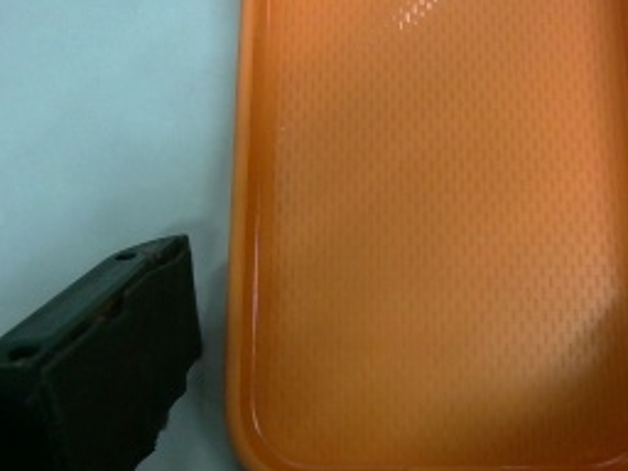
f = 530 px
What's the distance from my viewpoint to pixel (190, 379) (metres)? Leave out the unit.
0.097
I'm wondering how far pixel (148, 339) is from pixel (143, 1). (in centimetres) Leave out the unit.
7.4
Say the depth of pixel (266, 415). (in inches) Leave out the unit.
3.7
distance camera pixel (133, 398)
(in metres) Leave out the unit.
0.074
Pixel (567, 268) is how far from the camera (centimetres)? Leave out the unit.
9.1
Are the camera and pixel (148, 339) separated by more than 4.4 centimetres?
yes
